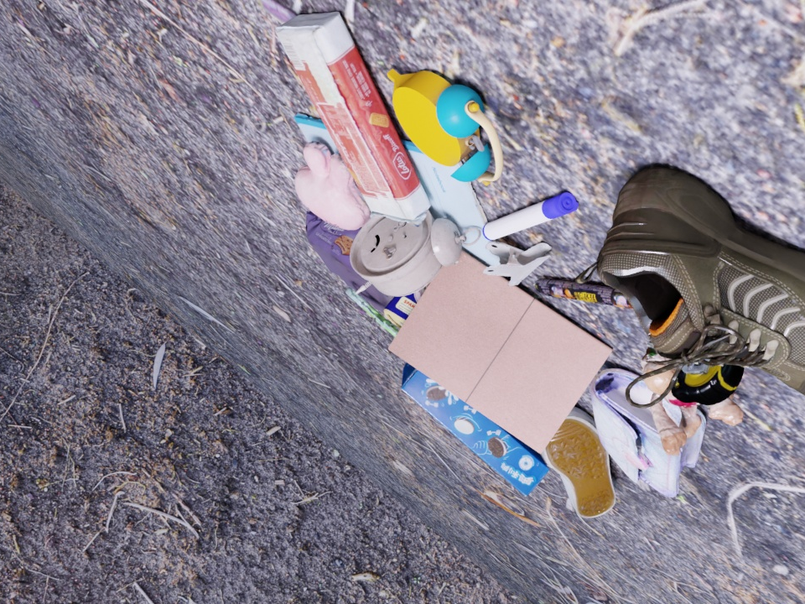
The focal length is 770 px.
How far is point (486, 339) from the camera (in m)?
0.858
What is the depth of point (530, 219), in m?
0.724
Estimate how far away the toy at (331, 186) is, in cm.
90.1
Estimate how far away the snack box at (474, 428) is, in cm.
115.3
